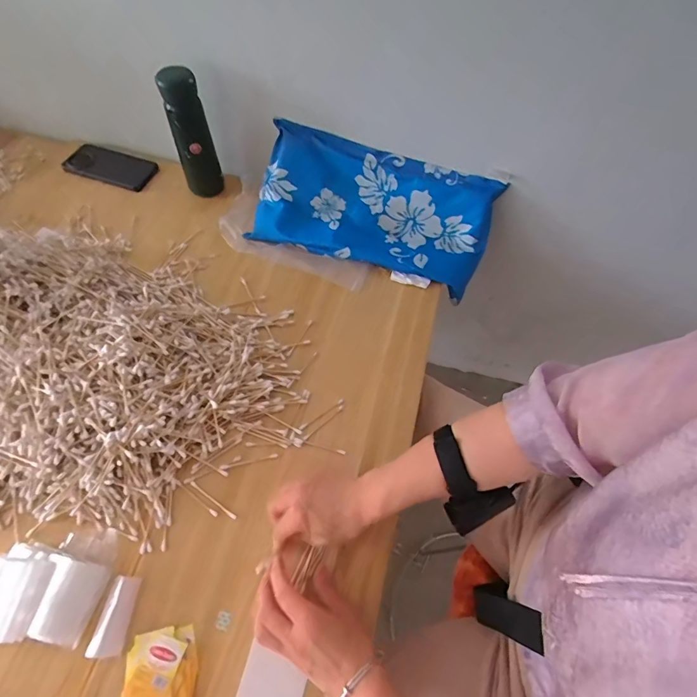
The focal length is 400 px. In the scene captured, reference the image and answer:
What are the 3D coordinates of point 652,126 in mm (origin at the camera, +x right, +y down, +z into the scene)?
(233, -170, 305)

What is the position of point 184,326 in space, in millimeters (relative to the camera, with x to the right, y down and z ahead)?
(-221, -30, 536)

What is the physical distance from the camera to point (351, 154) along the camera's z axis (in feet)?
1.953

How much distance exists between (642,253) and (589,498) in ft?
1.203

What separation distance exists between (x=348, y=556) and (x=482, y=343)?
565mm

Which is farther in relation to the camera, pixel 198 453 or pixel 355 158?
pixel 355 158

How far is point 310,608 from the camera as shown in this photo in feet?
1.220

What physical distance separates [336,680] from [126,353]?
1.290 ft

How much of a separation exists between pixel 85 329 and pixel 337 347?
0.316 metres

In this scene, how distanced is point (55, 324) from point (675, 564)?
623mm

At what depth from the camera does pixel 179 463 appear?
45.8 cm

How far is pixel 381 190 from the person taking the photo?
1.986ft

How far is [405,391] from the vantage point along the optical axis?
1.772ft

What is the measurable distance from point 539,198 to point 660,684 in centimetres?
47.9

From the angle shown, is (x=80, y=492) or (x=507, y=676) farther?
(x=80, y=492)

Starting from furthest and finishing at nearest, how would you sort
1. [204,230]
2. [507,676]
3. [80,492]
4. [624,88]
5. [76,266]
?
[204,230] → [76,266] → [80,492] → [507,676] → [624,88]

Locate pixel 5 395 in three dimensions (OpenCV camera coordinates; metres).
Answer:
(-0.373, 0.051, 0.434)

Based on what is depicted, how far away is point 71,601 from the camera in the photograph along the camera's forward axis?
0.383 metres

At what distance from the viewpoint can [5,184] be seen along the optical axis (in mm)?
666

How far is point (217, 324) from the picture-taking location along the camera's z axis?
0.549 metres

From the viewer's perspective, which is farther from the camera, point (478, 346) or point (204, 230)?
point (478, 346)

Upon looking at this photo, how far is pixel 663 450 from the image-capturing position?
244mm

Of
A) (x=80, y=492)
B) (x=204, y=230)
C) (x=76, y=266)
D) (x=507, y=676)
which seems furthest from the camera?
(x=204, y=230)
